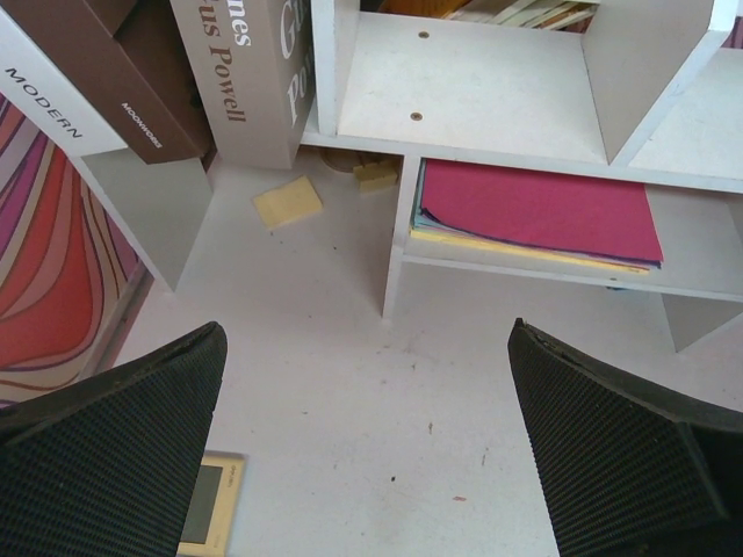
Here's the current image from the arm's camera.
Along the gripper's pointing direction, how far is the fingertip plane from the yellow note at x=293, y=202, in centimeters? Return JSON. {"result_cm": 35.8}
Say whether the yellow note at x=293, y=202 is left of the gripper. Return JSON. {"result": true}
